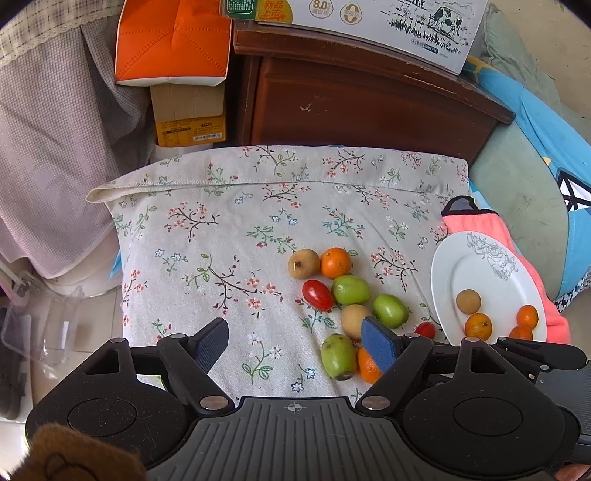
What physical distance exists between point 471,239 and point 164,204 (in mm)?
383

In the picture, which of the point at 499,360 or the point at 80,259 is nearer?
the point at 499,360

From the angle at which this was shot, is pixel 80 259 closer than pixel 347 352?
No

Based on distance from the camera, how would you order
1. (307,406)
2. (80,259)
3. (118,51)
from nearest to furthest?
(307,406) < (118,51) < (80,259)

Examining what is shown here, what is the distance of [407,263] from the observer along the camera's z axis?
11.49 inches

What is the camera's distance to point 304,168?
1.111 feet

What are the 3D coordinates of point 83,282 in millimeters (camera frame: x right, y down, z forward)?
(-453, 58, 458)

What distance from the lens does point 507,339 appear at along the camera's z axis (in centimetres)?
17.0

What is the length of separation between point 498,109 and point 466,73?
184 mm

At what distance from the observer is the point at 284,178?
335mm

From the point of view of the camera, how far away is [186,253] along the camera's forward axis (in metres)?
0.248

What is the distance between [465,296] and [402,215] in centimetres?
14.0

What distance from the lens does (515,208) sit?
39.5cm

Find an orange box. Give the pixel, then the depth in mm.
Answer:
(172, 41), 265 mm

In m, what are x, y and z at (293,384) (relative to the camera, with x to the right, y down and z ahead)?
(-0.002, 0.100, 0.198)

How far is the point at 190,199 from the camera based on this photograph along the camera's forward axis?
0.289 metres

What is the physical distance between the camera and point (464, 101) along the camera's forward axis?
317 millimetres

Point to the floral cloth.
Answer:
(221,229)

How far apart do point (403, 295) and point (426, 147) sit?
29.0cm
